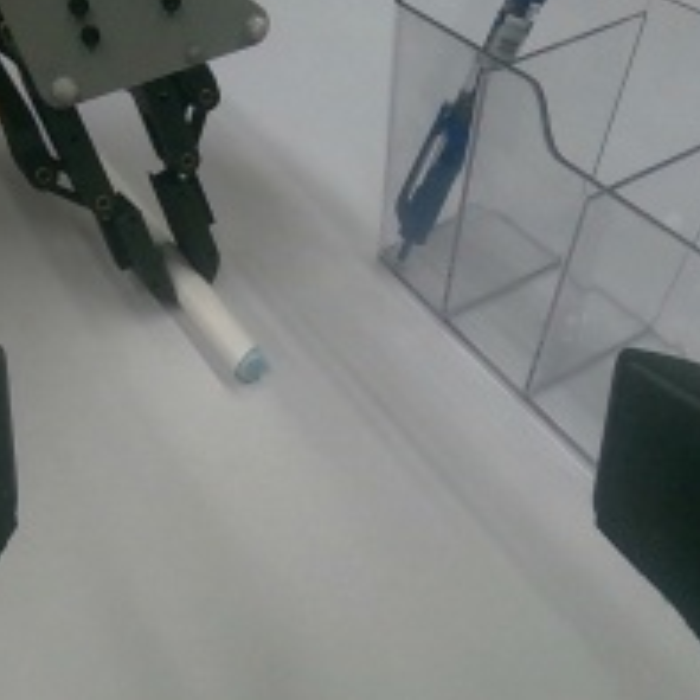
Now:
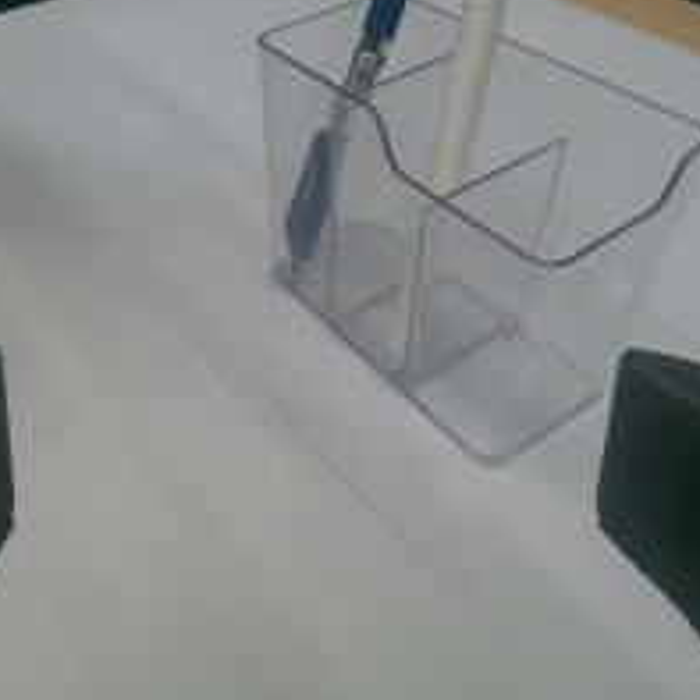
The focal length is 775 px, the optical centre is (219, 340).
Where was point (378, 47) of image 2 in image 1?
[525, 12]
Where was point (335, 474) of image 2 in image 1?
[448, 486]
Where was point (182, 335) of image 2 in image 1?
[279, 320]
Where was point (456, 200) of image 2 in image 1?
[626, 190]
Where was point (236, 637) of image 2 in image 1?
[336, 663]
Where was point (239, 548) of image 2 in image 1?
[341, 563]
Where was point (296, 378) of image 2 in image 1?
[404, 375]
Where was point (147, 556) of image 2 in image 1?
[239, 562]
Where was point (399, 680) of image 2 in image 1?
out of view
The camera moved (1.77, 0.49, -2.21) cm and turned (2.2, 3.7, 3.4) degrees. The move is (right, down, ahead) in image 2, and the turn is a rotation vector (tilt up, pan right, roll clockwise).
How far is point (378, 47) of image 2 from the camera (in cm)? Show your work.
In image 1: (525, 12)
Lens distortion: small
Without the rotation = (525, 12) rotated by (-2.2, -3.7, -3.4) degrees = (446, 38)
Shift in x = 446 − 378 = 68 px
Pixels from centre = 446 − 219 = 227 px
Depth = (focal length × move right − pixels from centre × move ahead) ÷ shift = (775 × 1.77 − 227 × (-2.21)) ÷ 68 = (1371.75 − (-501.67)) ÷ 68 = 1873.42 ÷ 68 = 27.6 cm
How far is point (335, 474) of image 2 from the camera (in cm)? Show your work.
In image 1: (448, 486)
Lens distortion: small
Without the rotation = (448, 486) rotated by (-2.2, -3.7, -3.4) degrees = (405, 502)
Shift in x = 405 − 335 = 70 px
Pixels from centre = 405 − 219 = 186 px
Depth = (focal length × move right − pixels from centre × move ahead) ÷ shift = (775 × 1.77 − 186 × (-2.21)) ÷ 70 = (1371.75 − (-411.06)) ÷ 70 = 1782.81 ÷ 70 = 25.5 cm
